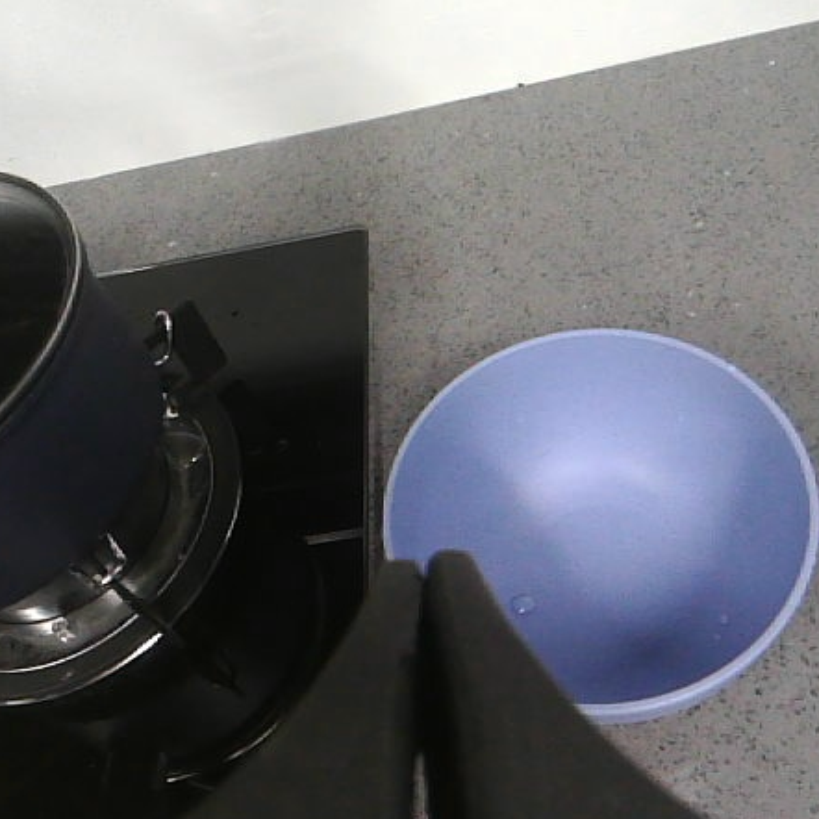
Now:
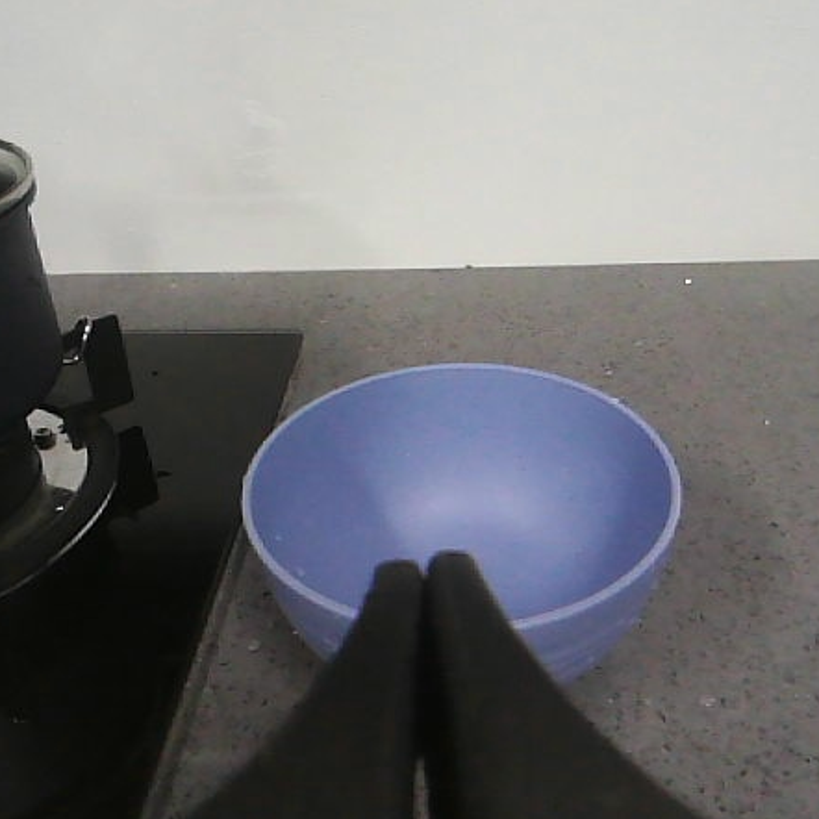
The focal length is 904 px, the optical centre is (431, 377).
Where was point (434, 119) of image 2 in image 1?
out of view
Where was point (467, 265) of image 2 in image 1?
[519, 84]
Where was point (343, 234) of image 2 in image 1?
[376, 77]
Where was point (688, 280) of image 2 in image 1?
[771, 62]
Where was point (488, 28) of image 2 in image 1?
out of view
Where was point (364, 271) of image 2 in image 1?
[407, 114]
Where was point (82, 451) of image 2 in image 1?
[196, 426]
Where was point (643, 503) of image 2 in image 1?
[775, 481]
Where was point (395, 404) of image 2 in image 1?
[500, 380]
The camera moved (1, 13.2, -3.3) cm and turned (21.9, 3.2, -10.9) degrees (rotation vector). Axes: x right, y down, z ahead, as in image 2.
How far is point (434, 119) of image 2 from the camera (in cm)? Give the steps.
Same point in image 1: out of view, so can't triangulate
Estimated depth ≈ 60.1 cm
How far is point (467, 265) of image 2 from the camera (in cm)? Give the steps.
Same point in image 1: (519, 84)
Lens distortion: small
With the camera's turn undone = (519, 84) rotated by (-21.9, -3.2, 10.9) degrees = (484, 454)
Disparity in y = 454 - 265 = 189 px
Pixels from centre = 454 - 377 = 77 px
Depth = (focal length · move down - pixels from centre · move ahead) / disparity = (904 · 13.2 - 77 · (-3.3)) / 189 = (11932.8 - (-254.1)) / 189 = 12186.9 / 189 = 64.5 cm
